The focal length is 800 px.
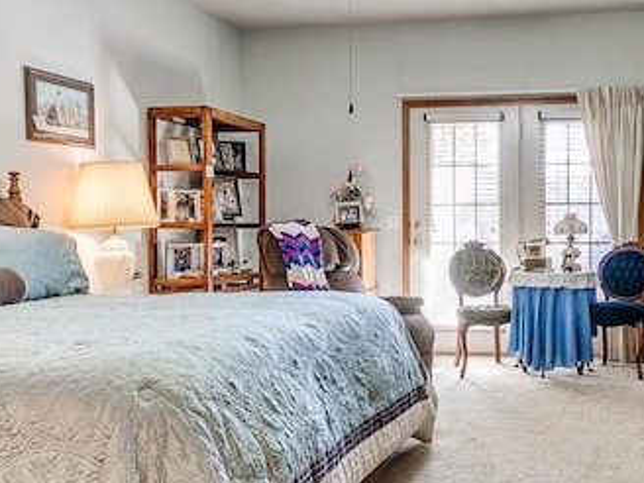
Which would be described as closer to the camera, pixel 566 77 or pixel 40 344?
pixel 40 344

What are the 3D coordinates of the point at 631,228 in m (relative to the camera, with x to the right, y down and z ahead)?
(2.31, -0.09, 5.76)

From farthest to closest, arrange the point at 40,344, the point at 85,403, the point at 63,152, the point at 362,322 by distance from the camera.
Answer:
the point at 63,152
the point at 362,322
the point at 40,344
the point at 85,403

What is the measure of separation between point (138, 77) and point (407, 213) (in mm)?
2379

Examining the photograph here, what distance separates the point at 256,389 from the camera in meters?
2.17

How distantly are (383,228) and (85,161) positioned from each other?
8.57ft

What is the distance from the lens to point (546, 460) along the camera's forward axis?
139 inches

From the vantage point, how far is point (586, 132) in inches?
231

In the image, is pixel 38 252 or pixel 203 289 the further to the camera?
pixel 203 289

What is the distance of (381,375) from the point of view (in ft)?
10.3

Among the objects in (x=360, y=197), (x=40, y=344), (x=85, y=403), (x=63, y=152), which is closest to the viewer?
(x=85, y=403)

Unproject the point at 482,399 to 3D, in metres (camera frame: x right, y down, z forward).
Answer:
(0.95, 0.93, 4.72)

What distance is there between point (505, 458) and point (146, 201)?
2318mm

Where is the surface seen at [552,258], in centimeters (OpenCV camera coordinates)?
(179, 13, 606)

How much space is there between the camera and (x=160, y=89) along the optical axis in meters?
5.44

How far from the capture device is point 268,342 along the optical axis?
239 centimetres

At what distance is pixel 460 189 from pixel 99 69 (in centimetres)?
292

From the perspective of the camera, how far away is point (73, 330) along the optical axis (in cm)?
240

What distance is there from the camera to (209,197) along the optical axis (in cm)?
531

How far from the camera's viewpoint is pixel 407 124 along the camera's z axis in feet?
20.9

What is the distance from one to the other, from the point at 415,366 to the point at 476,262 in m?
2.23

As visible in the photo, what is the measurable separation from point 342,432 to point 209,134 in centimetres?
305

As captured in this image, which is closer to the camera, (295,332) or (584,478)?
(295,332)
